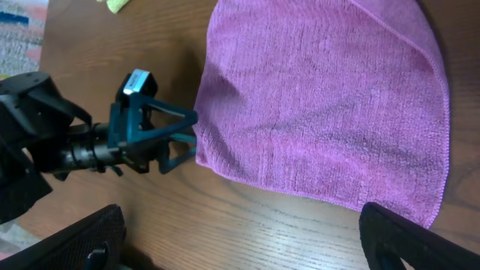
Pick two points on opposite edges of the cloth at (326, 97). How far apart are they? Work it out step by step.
Real size ≈ 30.0 cm
Opposite edges: (203, 77), (448, 118)
Size in the image = √((448 − 203)² + (118 − 77)²) = 248 px
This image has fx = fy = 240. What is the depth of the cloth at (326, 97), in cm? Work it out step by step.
Depth = focal length × real size ÷ size in the image = 240 × 30.0 ÷ 248 = 29.0 cm
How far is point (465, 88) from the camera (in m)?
0.209
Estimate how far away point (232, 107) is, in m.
0.344
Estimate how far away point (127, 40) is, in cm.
51.6
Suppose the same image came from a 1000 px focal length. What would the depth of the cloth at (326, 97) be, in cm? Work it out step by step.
Depth = focal length × real size ÷ size in the image = 1000 × 30.0 ÷ 248 = 121.0 cm
